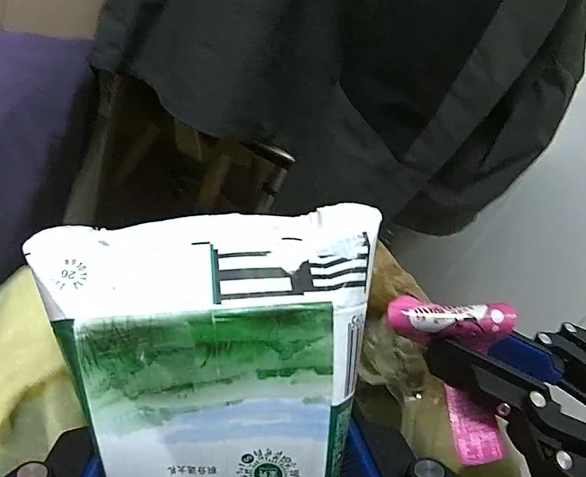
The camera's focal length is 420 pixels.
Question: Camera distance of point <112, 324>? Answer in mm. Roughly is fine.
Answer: Roughly 74mm

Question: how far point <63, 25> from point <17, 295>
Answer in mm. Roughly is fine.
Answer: Roughly 554mm

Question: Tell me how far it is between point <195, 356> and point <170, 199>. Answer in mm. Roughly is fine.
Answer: Roughly 1099mm

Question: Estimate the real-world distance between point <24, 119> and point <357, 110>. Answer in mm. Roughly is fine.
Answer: Roughly 320mm

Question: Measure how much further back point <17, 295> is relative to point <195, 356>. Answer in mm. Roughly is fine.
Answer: Roughly 43mm

